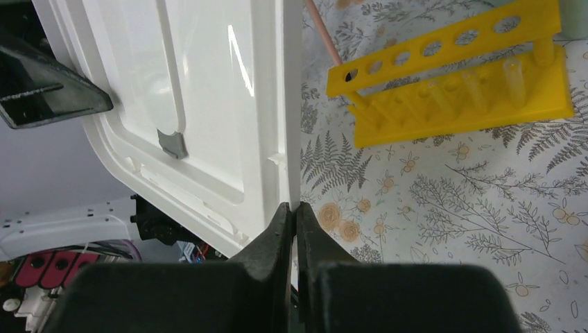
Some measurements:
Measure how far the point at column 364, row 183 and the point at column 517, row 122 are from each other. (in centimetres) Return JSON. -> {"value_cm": 18.4}
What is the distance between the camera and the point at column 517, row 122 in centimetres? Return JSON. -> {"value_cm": 30.8}
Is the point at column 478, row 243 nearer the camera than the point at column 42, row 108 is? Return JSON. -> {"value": false}
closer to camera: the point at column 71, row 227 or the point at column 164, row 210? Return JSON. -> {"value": "point at column 164, row 210"}
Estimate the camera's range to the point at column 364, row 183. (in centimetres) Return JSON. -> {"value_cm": 41.0}
